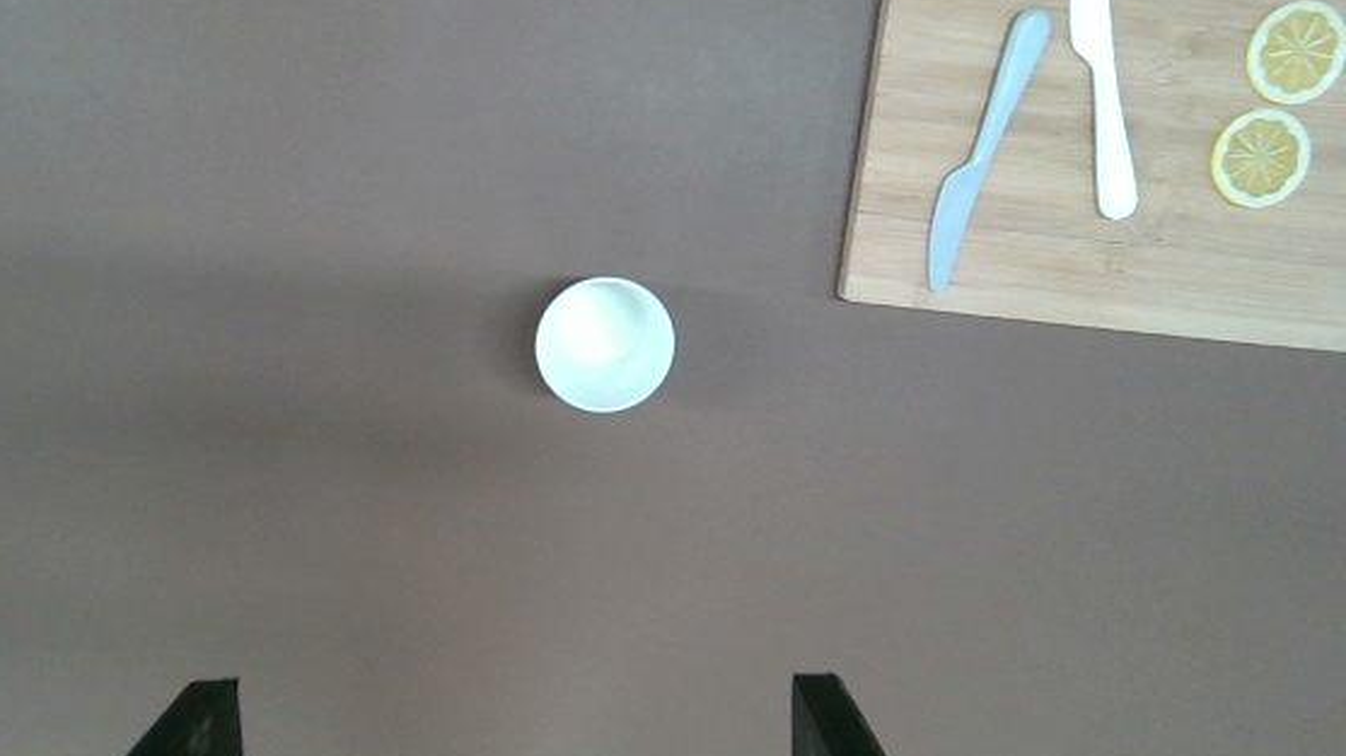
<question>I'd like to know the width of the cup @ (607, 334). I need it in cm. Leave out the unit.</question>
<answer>7.6</answer>
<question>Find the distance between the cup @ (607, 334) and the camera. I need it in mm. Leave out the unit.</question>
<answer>531</answer>
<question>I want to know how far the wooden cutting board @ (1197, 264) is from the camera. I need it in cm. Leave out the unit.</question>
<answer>58.8</answer>
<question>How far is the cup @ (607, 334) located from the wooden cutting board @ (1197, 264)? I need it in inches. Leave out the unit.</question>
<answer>15.1</answer>
